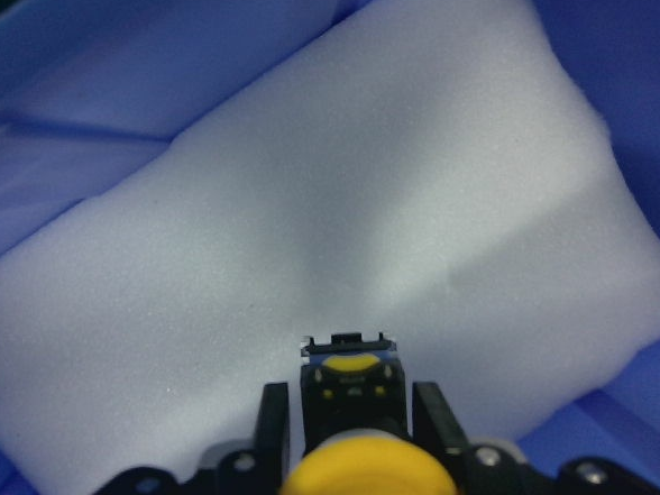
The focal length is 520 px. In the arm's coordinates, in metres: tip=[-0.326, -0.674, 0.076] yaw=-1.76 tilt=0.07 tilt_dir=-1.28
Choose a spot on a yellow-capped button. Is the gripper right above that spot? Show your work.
Yellow-capped button: pixel (354, 467)
Where the gripper would land: (330, 348)
Offset right in the picture ≈ -0.006 m (measured in the arm's xy plane; from this camera angle, the point appears right of the landing spot)
Offset up in the picture ≈ 0.010 m (measured in the arm's xy plane; from this camera angle, the point appears below the landing spot)
Picture right, in the arm's axes = (cos(yaw), sin(yaw)) = (cos(-1.76), sin(-1.76)) = (-0.188, -0.982)
Picture up, in the arm's axes = (-sin(yaw), cos(yaw)) = (0.982, -0.188)
Move = offset right × picture right + offset up × picture up = -0.006 × (-0.188, -0.982) + 0.010 × (0.982, -0.188) = (0.011, 0.004) m
Goal = tip + move = (-0.326, -0.674) + (0.011, 0.004) = (-0.315, -0.670) m
Distance to move = √(0.011² + 0.004²) = 0.012 m
Lined up (within 0.02 m)? 0.012 < 0.02, so yes
